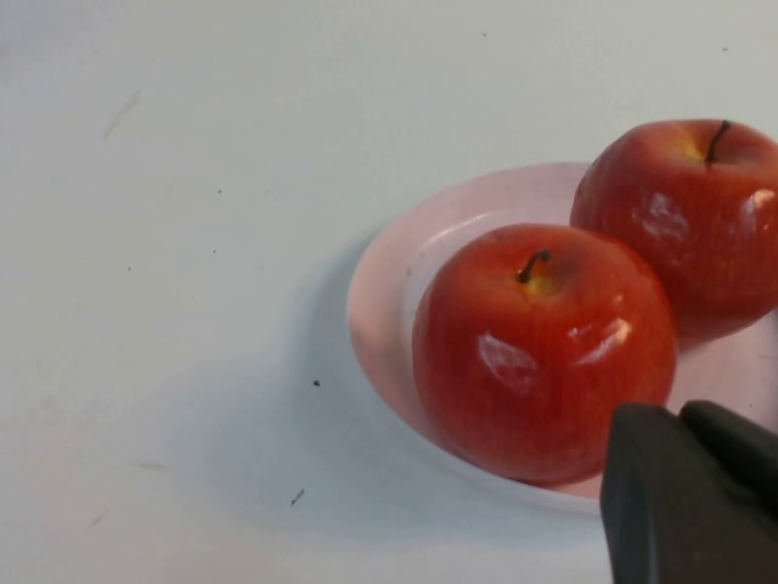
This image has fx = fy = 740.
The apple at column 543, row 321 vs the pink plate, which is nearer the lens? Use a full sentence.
Comparing how far the apple at column 543, row 321 and the pink plate are from the camera, the nearer is the apple.
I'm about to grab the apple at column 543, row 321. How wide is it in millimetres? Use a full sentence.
From the image, the width of the apple at column 543, row 321 is estimated at 77 mm.
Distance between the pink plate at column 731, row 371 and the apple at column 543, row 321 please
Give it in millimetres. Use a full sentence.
A straight line from the pink plate at column 731, row 371 to the apple at column 543, row 321 would be 113 mm long.
